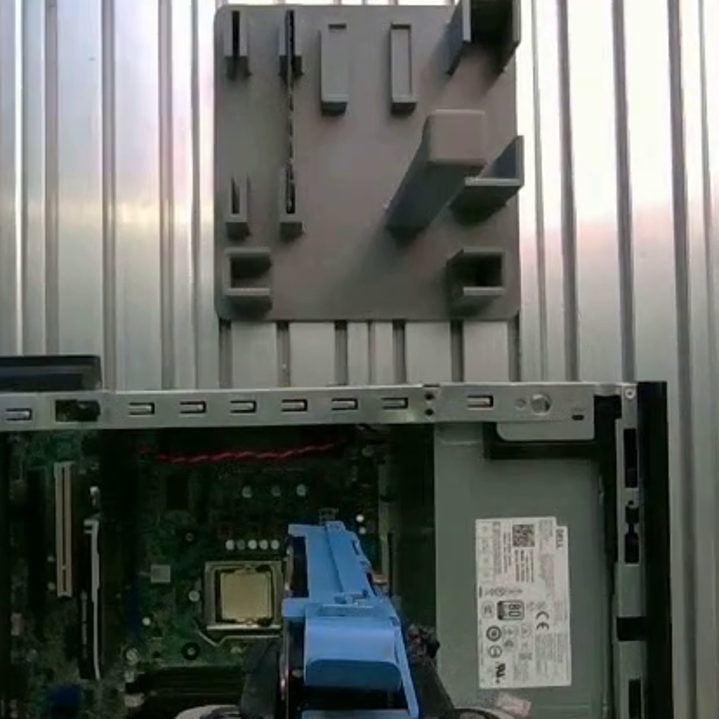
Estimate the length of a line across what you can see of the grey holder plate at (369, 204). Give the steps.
True size ≈ 19.9 cm
Edge pixels: (216, 157), (521, 157)
Apparent size = 521 − 216 = 305 px
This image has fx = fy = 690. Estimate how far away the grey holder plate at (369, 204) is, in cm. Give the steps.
Distance = focal length × true size / apparent size = 690 × 19.9 / 305 = 45.0 cm
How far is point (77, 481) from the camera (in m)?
0.446
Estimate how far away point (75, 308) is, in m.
0.468
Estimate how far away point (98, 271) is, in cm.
46.8
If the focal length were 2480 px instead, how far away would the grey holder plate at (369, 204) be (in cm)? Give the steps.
Distance = focal length × true size / apparent size = 2480 × 19.9 / 305 = 161.8 cm
